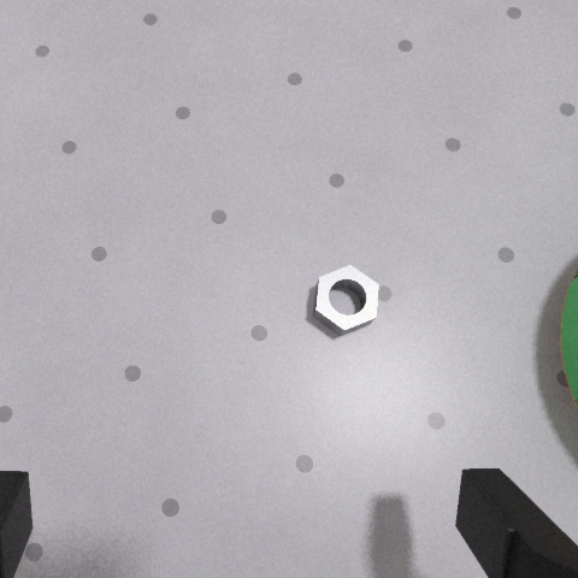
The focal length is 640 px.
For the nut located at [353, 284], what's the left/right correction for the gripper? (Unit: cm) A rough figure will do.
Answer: right 3
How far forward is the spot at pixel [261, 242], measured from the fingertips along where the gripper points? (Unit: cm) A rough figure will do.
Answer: 7
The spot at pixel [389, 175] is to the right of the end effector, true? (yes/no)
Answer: yes
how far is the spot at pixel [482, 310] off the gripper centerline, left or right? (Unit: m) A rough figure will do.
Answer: right 0.07
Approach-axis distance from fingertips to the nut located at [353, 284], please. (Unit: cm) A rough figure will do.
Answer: 6
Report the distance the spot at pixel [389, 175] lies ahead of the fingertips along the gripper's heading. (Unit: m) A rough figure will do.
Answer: 0.08
